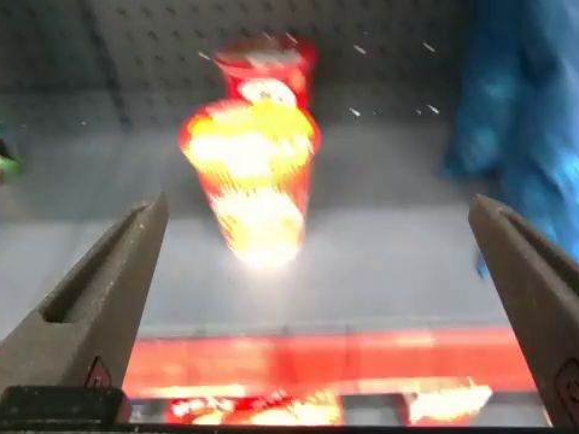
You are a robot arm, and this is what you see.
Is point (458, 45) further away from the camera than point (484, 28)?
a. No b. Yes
b. Yes
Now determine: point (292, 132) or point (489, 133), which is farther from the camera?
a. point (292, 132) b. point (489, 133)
b. point (489, 133)
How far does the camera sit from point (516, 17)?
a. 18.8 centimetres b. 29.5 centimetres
b. 29.5 centimetres
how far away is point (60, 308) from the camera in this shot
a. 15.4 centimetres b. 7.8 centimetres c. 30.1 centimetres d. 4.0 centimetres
b. 7.8 centimetres
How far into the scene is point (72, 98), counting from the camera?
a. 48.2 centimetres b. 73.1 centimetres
a. 48.2 centimetres
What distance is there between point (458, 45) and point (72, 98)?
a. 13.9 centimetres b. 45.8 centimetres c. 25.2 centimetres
b. 45.8 centimetres
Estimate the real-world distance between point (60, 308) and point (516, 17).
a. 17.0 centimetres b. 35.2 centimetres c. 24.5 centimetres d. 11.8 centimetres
b. 35.2 centimetres
